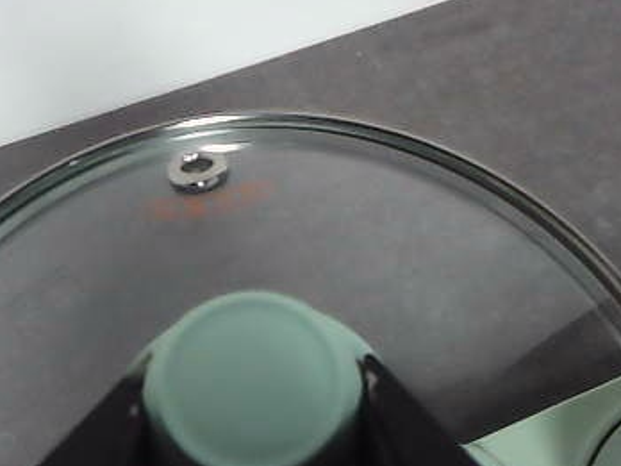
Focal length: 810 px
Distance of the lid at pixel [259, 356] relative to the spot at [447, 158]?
Around 0.084m.
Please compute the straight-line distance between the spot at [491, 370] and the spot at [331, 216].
About 0.287m apart.
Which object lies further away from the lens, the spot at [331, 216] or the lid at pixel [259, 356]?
The more distant is the spot at [331, 216].
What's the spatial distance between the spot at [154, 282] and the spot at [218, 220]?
Somewhere around 0.020m.
